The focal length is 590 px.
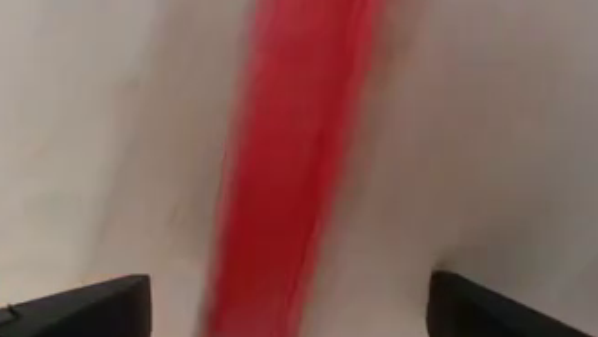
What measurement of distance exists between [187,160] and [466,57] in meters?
0.06

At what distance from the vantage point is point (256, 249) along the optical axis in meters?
0.10

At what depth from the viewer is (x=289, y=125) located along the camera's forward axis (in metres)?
0.10

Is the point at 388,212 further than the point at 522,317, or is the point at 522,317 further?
the point at 388,212

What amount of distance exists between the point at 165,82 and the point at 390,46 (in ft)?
0.14

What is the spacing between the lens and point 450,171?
10.9 cm

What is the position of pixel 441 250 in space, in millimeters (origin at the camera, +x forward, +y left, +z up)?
(113, -26, -16)

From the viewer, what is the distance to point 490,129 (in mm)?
105

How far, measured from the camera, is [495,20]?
10.0 centimetres

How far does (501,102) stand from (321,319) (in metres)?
0.06

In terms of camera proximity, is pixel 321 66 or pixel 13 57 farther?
pixel 13 57

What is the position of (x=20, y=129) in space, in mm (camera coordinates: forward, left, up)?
(125, 62, 9)

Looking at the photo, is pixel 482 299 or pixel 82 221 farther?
pixel 82 221

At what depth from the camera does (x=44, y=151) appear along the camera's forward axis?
12.5 cm

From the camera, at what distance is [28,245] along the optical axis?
134 mm

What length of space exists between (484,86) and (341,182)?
3.0 cm

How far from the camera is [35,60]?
0.392ft

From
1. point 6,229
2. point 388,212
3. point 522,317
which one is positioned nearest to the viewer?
point 522,317

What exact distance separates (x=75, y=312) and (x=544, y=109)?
0.266 feet

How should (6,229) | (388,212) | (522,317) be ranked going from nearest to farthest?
(522,317), (388,212), (6,229)

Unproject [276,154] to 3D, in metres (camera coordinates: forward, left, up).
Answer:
(0.101, 0.004, 0.002)

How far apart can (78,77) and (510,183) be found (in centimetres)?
8.6

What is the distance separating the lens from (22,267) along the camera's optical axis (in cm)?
13.6
